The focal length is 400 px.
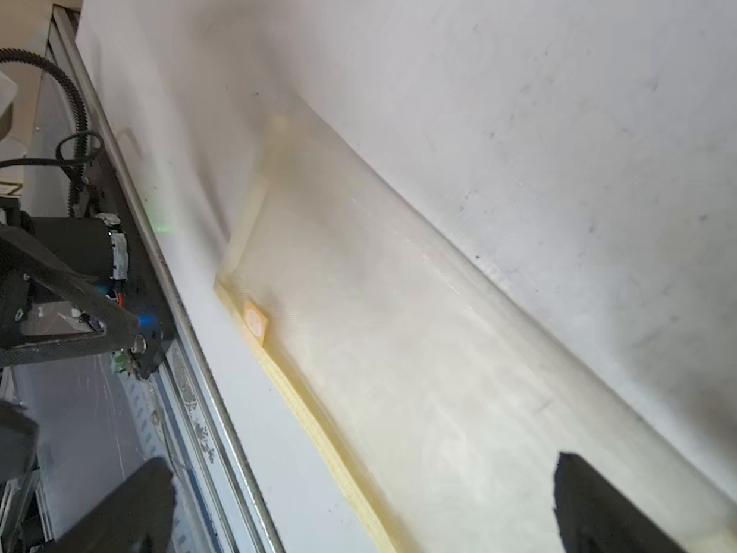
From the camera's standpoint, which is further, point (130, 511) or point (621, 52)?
point (621, 52)

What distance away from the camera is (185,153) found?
0.902 ft

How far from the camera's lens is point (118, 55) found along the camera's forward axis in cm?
34.7

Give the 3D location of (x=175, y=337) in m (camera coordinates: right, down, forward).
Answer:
(-0.151, 0.043, 0.309)

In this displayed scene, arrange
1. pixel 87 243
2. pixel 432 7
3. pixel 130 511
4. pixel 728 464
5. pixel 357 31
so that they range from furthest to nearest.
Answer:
pixel 87 243 > pixel 357 31 > pixel 432 7 > pixel 728 464 > pixel 130 511

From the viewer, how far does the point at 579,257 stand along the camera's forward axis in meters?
0.129

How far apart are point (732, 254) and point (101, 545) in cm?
15.5

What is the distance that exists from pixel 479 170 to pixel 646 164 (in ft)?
0.160

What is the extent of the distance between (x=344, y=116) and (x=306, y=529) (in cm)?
20.0

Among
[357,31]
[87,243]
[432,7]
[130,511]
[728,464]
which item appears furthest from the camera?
[87,243]

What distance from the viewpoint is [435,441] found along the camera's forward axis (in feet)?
0.545

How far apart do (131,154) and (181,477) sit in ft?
0.837

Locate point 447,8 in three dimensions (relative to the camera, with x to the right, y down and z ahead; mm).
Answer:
(29, -93, 145)

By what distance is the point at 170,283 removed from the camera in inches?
12.18

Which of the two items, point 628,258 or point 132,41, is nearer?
point 628,258

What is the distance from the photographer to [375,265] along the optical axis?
0.574 ft

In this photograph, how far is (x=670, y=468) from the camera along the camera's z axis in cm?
12.1

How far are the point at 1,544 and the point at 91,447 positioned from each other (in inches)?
22.74

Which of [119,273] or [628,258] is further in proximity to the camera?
[119,273]

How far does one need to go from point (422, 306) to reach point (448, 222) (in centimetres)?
3.3

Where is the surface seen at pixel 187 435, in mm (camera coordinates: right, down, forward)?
(-137, 111, 303)

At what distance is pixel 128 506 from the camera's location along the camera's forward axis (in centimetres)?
8.1

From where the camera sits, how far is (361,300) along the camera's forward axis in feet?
0.595
